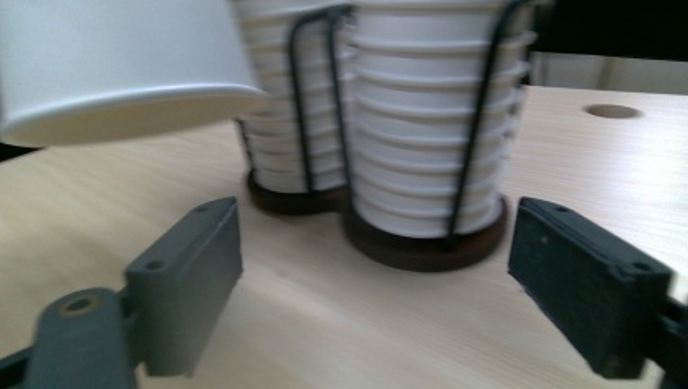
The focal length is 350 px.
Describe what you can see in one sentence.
Between two dark gripper fingers, stacks of white cups stand in holders with dark round bases and black wire uprights on a light wood-look surface, with another white cup close to the camera at the upper left.
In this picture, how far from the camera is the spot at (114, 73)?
111 mm
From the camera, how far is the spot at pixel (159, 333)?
66 mm
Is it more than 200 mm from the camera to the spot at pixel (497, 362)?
No
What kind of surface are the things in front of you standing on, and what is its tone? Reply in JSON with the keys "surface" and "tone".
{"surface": "wood-look tabletop", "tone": "light"}
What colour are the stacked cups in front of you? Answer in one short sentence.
The stacked cups are white.
